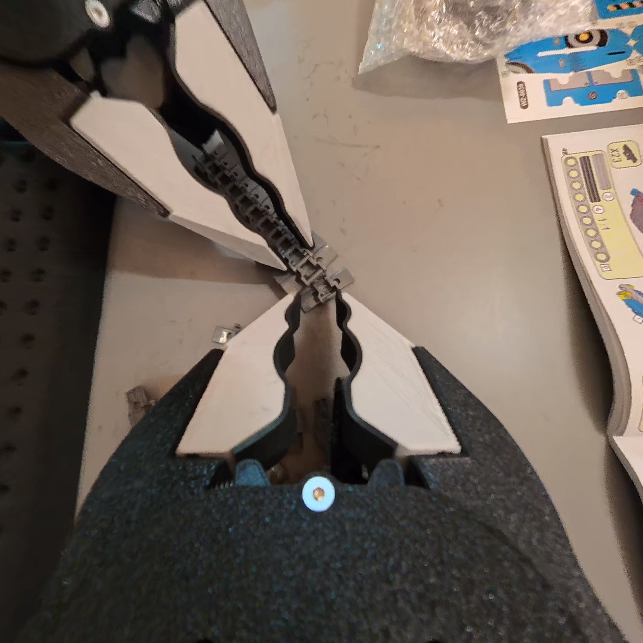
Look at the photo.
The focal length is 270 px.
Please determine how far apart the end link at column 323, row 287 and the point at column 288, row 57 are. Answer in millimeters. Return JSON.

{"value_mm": 187}

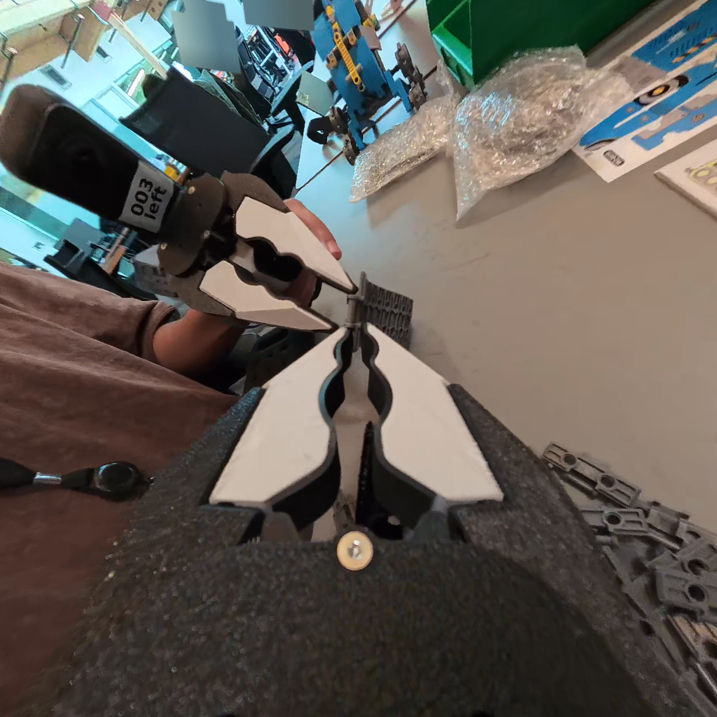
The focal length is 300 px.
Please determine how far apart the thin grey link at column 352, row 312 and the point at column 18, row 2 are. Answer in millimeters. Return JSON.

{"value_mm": 7415}

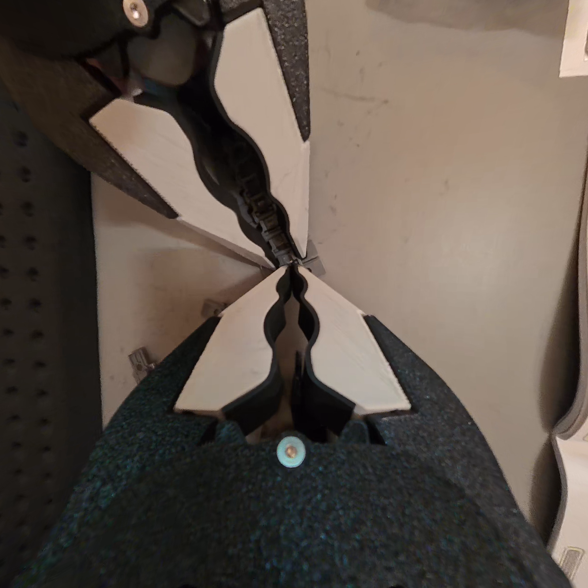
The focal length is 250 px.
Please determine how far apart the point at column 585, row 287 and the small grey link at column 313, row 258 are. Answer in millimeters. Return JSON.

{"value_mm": 148}

